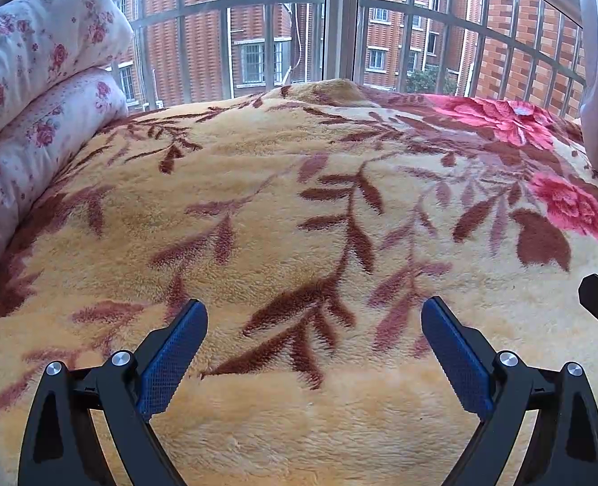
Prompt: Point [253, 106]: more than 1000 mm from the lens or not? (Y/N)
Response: N

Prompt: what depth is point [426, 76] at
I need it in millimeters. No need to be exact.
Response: 548 mm

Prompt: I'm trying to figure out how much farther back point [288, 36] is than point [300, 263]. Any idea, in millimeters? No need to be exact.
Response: 312 mm

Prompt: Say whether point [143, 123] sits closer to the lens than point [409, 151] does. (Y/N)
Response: N

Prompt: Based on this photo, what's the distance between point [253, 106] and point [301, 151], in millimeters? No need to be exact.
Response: 185 mm

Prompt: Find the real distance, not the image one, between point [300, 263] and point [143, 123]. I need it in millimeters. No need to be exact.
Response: 387 mm

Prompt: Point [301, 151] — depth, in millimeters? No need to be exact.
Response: 296 mm

